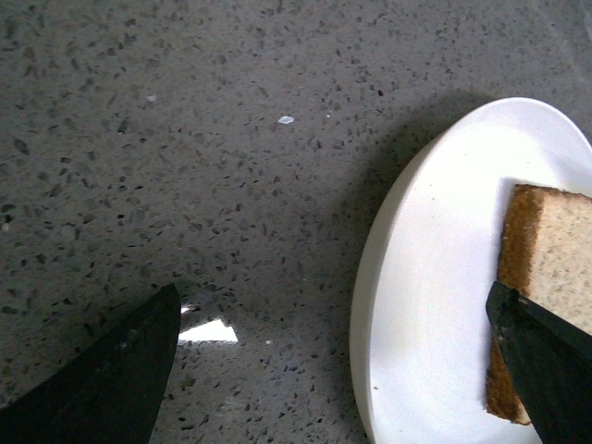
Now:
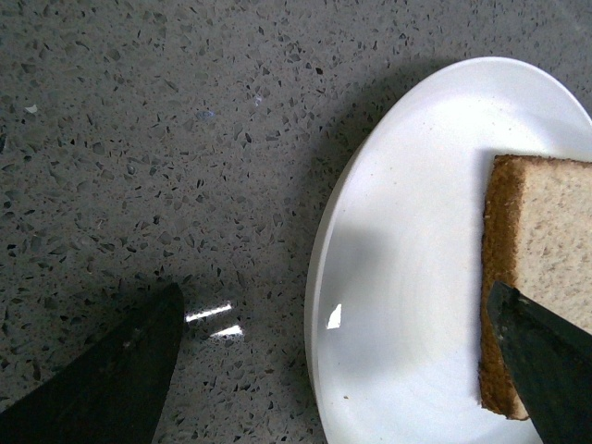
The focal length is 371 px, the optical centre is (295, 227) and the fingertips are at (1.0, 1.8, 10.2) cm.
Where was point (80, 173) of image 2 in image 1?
[182, 158]
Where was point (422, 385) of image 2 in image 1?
[439, 386]
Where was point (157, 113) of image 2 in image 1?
[249, 113]
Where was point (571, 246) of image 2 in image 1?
[576, 271]
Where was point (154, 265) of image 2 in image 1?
[232, 247]
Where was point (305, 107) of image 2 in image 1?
[366, 123]
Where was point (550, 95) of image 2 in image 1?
[567, 136]
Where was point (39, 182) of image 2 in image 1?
[149, 162]
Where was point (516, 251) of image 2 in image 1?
[531, 270]
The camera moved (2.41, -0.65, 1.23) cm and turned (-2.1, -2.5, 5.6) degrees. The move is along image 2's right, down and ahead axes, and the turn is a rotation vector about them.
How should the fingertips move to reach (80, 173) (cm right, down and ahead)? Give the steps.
In image 1: (182, 158)
Lens distortion: small
With the camera's turn undone = (182, 158) rotated by (2.1, 2.5, -5.6) degrees = (192, 155)
Shift in x = 192 - 80 = 112 px
Pixels from centre = 192 - 295 = -103 px
Depth = (focal length · move right - pixels from centre · move ahead) / shift = (371 · 2.41 - (-103) · 1.23) / 112 = (894.11 - (-126.69)) / 112 = 1020.8 / 112 = 9.1 cm
Right of the camera = (x - centre x) · depth / focal length = (80 - 295) · 9.1 / 371 = -5.3 cm
Down from the camera = (y - centre y) · depth / focal length = (173 - 227) · 9.1 / 371 = -1.3 cm
From the fingertips = (right, down, depth) - fingertips = (-5.3, -1.3, 9.1) - (1.0, 1.8, 10.2) = (-6.3, -3.1, -1.1) cm
Between the fingers? no
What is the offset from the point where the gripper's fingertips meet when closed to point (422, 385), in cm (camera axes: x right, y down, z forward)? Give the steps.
In image 1: (439, 386)
Lens distortion: small
With the camera's turn undone = (439, 386) rotated by (2.1, 2.5, -5.6) degrees = (470, 357)
Shift in x = 470 - 422 = 48 px
Pixels from centre = 470 - 295 = 175 px
Depth = (focal length · move right - pixels from centre · move ahead) / shift = (371 · 2.41 - 175 · 1.23) / 48 = (894.11 - 215.25) / 48 = 678.86 / 48 = 14.1 cm
Right of the camera = (x - centre x) · depth / focal length = (422 - 295) · 14.1 / 371 = 4.8 cm
Down from the camera = (y - centre y) · depth / focal length = (385 - 227) · 14.1 / 371 = 6.0 cm
From the fingertips = (right, down, depth) - fingertips = (4.8, 6.0, 14.1) - (1.0, 1.8, 10.2) = (3.8, 4.2, 3.9) cm
Between the fingers? no
